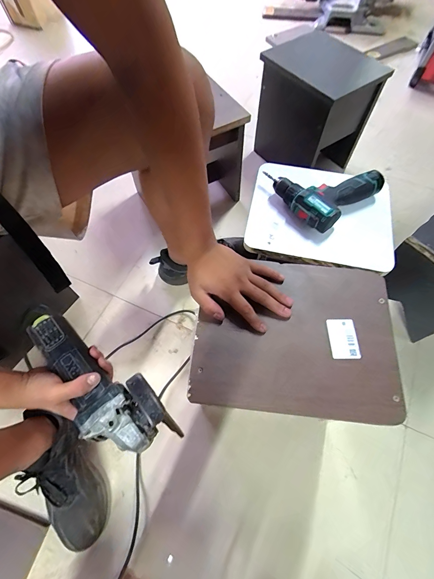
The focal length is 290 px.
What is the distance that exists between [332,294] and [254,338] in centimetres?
14.7

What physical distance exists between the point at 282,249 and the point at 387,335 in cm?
25.6

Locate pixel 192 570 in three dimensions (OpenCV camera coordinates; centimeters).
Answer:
(-4.6, 53.4, 55.5)

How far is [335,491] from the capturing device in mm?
611

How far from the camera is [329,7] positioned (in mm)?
1325

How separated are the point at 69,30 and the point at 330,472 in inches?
83.69

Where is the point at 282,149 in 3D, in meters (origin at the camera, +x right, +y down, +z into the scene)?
(0.223, -0.475, 0.989)

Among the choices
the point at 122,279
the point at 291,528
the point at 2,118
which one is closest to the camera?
the point at 2,118

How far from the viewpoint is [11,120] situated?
37.4cm

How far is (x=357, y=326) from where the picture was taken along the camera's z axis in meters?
0.445

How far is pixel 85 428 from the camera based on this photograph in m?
0.365

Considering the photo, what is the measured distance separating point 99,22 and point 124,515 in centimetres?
78.5

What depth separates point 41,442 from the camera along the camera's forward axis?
54.1 cm

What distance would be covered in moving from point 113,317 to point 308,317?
0.552 meters

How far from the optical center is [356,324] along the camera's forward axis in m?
0.447

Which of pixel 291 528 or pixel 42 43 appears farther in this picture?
pixel 42 43

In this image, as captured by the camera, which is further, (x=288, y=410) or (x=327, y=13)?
(x=327, y=13)

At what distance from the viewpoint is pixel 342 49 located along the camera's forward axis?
908mm

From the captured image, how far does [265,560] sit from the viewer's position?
1.798 feet

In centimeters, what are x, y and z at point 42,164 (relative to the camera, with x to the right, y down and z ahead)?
(-24.1, -17.2, 40.3)

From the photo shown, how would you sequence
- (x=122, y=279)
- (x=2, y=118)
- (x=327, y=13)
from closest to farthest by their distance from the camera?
(x=2, y=118) → (x=122, y=279) → (x=327, y=13)

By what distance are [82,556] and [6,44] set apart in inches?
87.95
